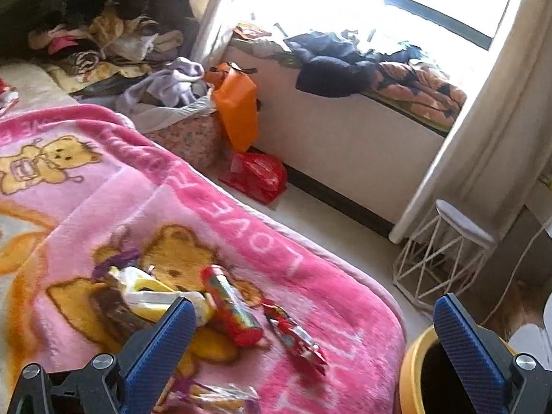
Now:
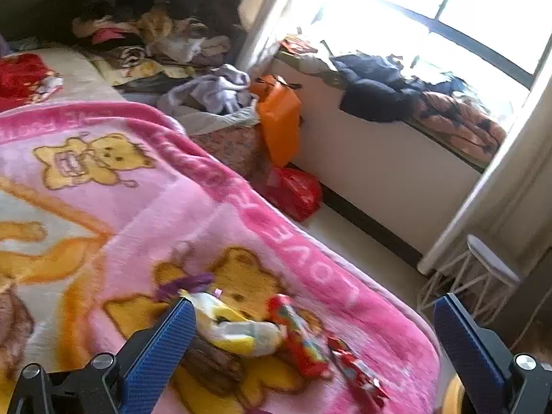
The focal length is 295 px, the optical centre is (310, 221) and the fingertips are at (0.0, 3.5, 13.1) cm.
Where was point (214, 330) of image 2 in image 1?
[130, 297]
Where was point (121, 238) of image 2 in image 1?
[62, 227]
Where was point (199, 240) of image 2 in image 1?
[136, 221]
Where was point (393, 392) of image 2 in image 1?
[342, 360]
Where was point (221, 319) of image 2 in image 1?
[143, 289]
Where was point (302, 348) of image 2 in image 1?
[231, 316]
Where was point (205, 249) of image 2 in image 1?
[141, 230]
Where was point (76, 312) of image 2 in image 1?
[22, 297]
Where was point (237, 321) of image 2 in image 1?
[161, 291]
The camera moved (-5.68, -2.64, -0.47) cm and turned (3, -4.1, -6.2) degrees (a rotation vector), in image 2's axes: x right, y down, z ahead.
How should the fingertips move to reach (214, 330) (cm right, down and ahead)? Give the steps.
In image 1: (130, 297)
Lens distortion: too large to triangulate
Depth ≈ 20.1 cm
Right of the camera ≈ -7.2 cm
Down from the camera ≈ 8.1 cm
Offset = (right, down, depth) − fingertips = (-7.2, 8.1, 20.1) − (0.0, 3.5, 13.1) = (-7.2, 4.6, 7.0) cm
Between the fingers? no
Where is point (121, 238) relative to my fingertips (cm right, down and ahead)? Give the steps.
In image 1: (62, 227)
Lens distortion: too large to triangulate
Depth ≈ 26.0 cm
Right of the camera ≈ -19.7 cm
Down from the camera ≈ 1.8 cm
Offset = (right, down, depth) − fingertips = (-19.7, 1.8, 26.0) − (0.0, 3.5, 13.1) = (-19.7, -1.7, 12.9) cm
Between the fingers? no
